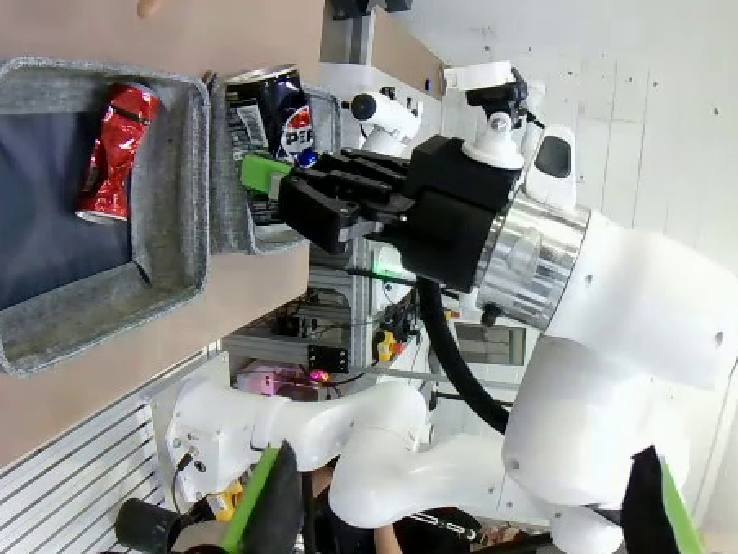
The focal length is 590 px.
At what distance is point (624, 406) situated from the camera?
38.2 cm

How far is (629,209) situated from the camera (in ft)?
10.887

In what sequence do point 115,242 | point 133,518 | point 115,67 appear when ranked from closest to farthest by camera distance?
point 115,67
point 115,242
point 133,518

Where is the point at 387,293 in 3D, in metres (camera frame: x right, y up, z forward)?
(0.065, -0.056, 2.081)

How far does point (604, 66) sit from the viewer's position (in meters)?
3.236

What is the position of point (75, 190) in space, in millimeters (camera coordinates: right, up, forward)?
(-271, 82, 500)

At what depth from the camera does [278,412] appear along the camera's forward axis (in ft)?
2.944

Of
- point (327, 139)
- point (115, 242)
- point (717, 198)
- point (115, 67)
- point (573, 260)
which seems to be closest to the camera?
point (573, 260)

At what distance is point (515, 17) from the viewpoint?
10.991ft

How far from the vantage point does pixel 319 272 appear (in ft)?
6.563

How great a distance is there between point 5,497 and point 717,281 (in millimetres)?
745

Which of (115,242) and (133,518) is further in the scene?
(133,518)

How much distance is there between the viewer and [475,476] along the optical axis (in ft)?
2.443

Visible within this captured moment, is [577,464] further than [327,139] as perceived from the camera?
No

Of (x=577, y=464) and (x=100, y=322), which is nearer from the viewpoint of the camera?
(x=577, y=464)

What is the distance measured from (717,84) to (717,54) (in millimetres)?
188

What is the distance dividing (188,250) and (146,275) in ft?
0.181

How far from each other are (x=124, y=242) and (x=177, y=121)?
13.3 cm

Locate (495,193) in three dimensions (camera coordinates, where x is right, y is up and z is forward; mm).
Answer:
(73, 49, 341)

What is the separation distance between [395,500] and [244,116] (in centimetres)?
57.2

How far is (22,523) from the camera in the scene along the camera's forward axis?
0.602 metres

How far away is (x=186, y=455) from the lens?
0.902 m

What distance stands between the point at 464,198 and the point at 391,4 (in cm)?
321.1
